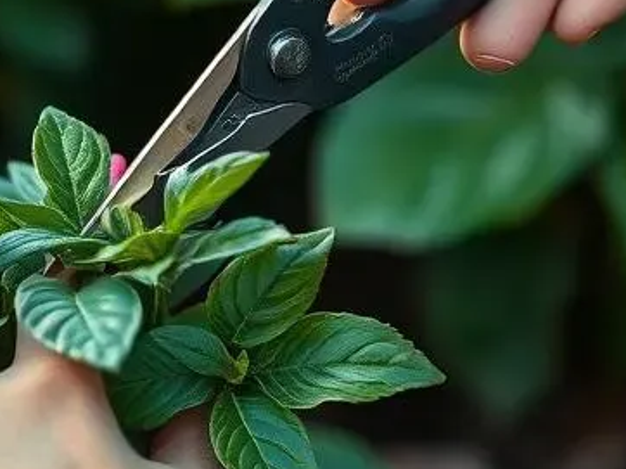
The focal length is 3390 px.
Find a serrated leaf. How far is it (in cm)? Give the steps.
Position in the image: (339, 362)
Endpoints: (249, 364), (433, 364)
Span in the image = 433 - 249 = 184 px
Real span ≈ 4.1 cm
Distance = focal length × real span / span in the image = 3390 × 4.1 / 184 = 75.5 cm
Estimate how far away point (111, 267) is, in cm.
76.5
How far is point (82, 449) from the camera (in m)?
0.722
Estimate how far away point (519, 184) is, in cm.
123.9
